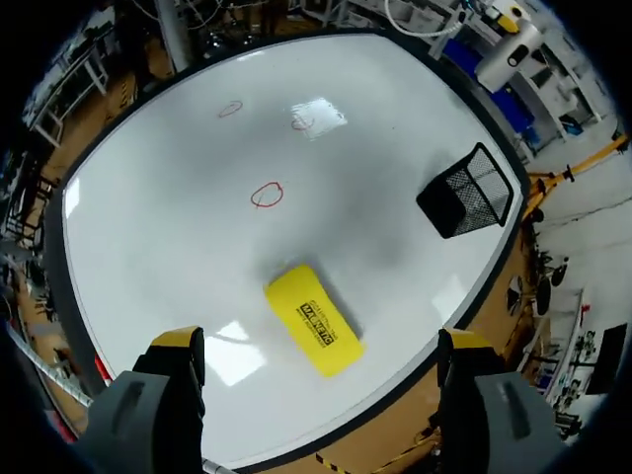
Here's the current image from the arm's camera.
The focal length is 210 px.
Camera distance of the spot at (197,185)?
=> Maybe 20.6cm.
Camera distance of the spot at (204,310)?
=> Maybe 18.4cm.
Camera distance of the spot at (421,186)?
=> Maybe 25.6cm.
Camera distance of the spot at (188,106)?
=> Maybe 22.2cm.
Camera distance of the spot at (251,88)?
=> Maybe 24.4cm.
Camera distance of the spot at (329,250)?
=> Maybe 21.8cm.
